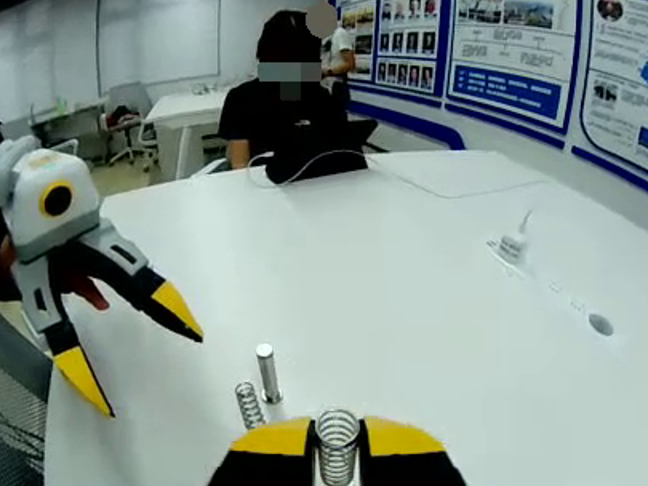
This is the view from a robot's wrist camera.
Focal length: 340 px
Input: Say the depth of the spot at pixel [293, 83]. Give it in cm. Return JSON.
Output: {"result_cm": 91.6}
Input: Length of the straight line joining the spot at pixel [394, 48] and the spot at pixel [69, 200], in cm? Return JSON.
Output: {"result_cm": 360.3}
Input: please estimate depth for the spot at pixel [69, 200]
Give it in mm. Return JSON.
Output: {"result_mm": 183}
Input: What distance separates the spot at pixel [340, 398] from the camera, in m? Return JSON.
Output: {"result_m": 0.247}
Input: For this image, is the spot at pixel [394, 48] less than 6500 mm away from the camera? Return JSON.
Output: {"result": true}
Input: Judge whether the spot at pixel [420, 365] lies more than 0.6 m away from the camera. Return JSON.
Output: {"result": false}
